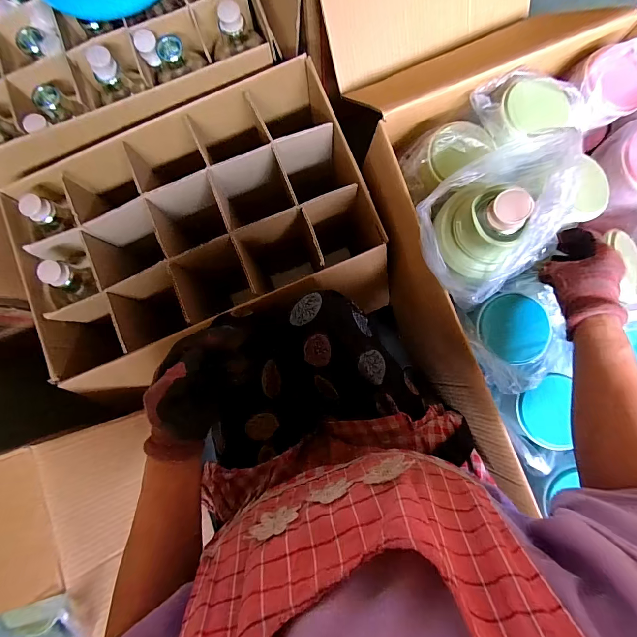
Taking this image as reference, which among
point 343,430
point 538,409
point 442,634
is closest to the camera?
point 442,634

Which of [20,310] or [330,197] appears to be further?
[20,310]

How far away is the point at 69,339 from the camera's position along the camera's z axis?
1.898 ft

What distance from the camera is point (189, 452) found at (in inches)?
13.34

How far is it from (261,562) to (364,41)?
2.483ft

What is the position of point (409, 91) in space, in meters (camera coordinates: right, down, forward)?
(0.195, -0.482, 0.701)

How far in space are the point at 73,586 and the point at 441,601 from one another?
0.530 metres

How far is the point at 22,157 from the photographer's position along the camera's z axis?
568mm

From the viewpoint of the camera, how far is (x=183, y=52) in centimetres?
56.4

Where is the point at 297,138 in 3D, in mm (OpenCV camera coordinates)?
(-36, -304, 554)

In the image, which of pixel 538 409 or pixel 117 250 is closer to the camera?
pixel 538 409

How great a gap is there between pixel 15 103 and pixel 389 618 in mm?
837

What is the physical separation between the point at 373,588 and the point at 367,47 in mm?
758

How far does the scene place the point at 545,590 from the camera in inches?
6.60

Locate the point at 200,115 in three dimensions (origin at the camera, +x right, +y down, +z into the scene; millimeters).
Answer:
(-201, -345, 554)

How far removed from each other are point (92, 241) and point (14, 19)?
40.7 centimetres

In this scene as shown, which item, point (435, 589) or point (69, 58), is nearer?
point (435, 589)

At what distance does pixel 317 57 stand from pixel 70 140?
0.482 m

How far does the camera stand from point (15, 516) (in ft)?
1.690

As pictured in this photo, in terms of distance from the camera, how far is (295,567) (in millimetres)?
204

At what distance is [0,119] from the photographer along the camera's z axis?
0.553m

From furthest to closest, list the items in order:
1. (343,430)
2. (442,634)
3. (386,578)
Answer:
(343,430) > (386,578) > (442,634)

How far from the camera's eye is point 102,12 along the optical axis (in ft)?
1.808
